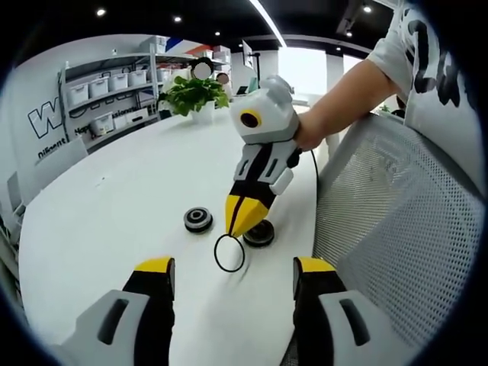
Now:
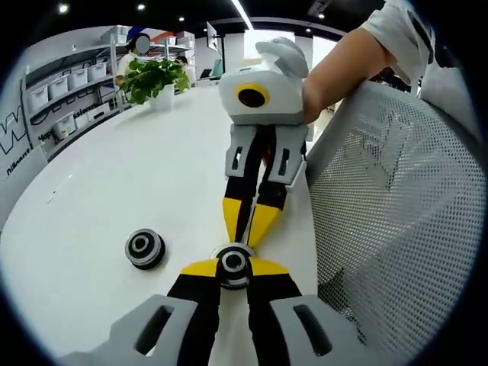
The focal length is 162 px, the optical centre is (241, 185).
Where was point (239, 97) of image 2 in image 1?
moved
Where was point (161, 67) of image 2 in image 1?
[203, 85]
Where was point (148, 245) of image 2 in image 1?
[202, 215]
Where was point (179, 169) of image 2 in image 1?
[223, 173]
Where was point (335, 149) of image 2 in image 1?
[341, 166]
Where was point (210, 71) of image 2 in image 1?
[246, 88]
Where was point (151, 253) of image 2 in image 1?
[204, 220]
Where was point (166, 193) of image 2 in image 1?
[214, 188]
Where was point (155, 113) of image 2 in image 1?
[198, 125]
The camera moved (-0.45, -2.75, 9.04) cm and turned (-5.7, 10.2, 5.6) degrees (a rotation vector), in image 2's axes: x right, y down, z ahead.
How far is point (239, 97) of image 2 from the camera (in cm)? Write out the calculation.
Match in image 1: it moved, so can't triangulate
Depth by eye ≈ 12.0 cm
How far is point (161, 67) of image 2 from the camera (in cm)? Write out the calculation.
Match in image 1: (203, 85)
Lens distortion: too large to triangulate
Depth by eye ≈ 53.7 cm
